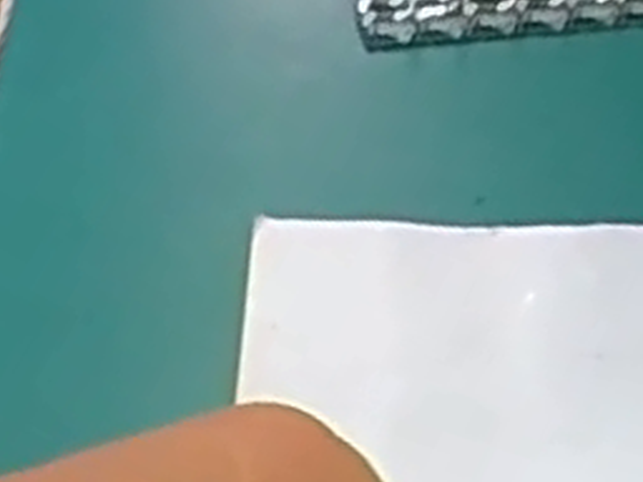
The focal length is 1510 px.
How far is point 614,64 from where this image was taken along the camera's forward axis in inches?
13.37

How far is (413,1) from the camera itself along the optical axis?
13.09 inches

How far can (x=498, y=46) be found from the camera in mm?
329

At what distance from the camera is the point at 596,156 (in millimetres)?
378

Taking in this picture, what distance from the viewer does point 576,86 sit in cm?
34.8

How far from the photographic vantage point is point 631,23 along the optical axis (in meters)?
0.330
